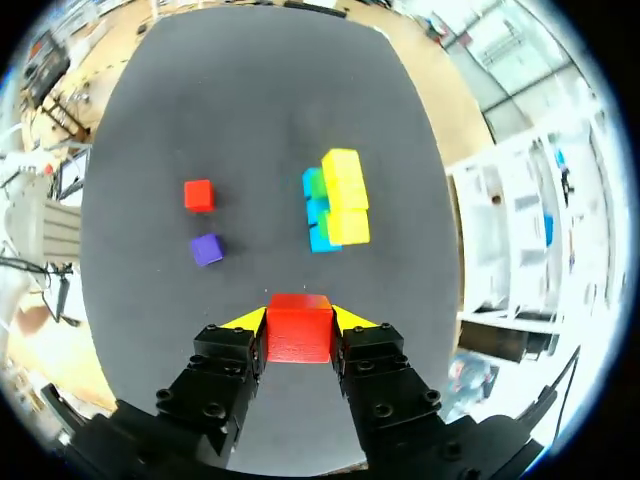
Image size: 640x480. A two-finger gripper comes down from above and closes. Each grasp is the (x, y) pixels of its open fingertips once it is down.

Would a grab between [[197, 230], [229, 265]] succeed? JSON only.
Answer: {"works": true}

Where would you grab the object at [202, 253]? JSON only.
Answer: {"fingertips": [[191, 257], [230, 242]]}

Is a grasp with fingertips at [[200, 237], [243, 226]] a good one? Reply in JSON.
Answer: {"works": false, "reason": "misses"}

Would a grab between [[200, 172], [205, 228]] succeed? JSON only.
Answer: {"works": true}

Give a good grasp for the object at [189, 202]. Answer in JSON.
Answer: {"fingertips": [[182, 201], [222, 196]]}

